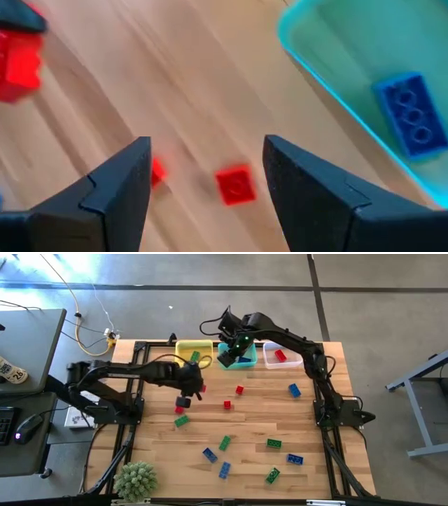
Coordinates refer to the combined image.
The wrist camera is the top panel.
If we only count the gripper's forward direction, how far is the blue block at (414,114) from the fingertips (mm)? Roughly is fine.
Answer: Looks like 134 millimetres.
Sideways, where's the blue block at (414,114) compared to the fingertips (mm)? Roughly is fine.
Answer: For the blue block at (414,114): 180 millimetres to the right.
